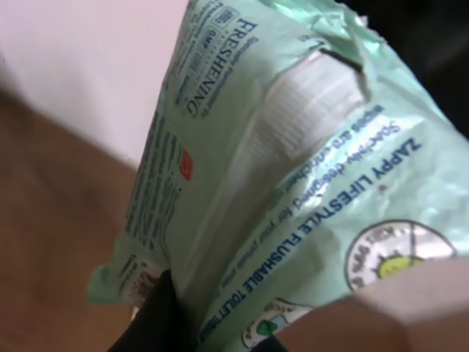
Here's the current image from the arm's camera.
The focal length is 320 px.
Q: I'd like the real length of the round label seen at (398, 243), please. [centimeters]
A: It's 1.6 centimeters long.
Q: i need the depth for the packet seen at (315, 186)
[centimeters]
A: Around 5.7 centimeters.
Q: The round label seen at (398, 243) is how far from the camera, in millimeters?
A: 53 millimeters from the camera.
